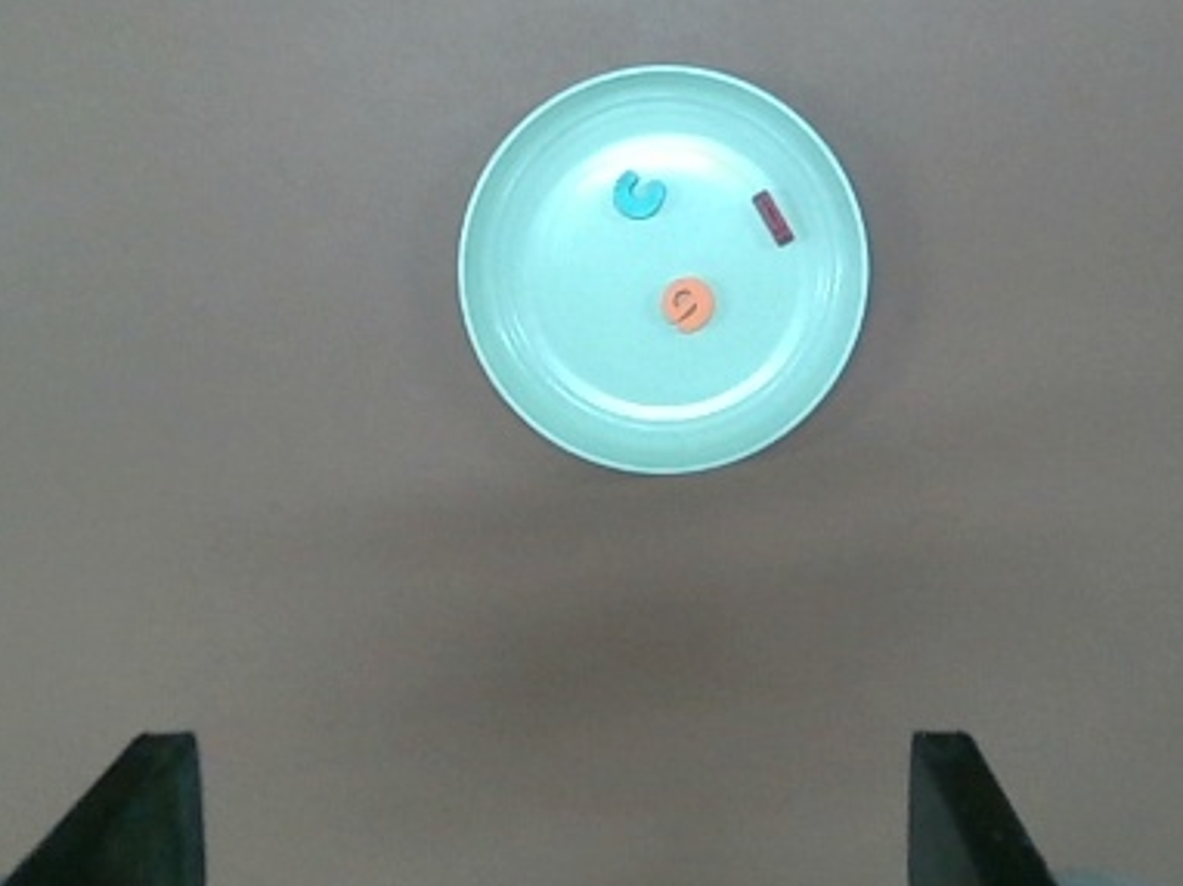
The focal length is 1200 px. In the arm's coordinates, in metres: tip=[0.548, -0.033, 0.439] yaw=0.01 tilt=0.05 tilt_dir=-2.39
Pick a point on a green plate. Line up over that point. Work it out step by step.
Green plate: pixel (614, 206)
Going straight down, the gripper lands at: (647, 322)
Offset right in the picture ≈ -0.015 m
Offset up in the picture ≈ 0.058 m
Picture right, in the arm's axes = (cos(yaw), sin(yaw)) = (cos(0.01), sin(0.01)) = (1.000, 0.010)
Picture up, in the arm's axes = (-sin(yaw), cos(yaw)) = (-0.010, 1.000)
Move = offset right × picture right + offset up × picture up = -0.015 × (1.000, 0.010) + 0.058 × (-0.010, 1.000) = (-0.016, 0.058) m
New position = tip + move = (0.548, -0.033) + (-0.016, 0.058) = (0.532, 0.025) m
Length of the move = √((-0.016)² + 0.058²) = 0.060 m
Already lined up (within 0.02 m)? 0.060 ≥ 0.02, so no
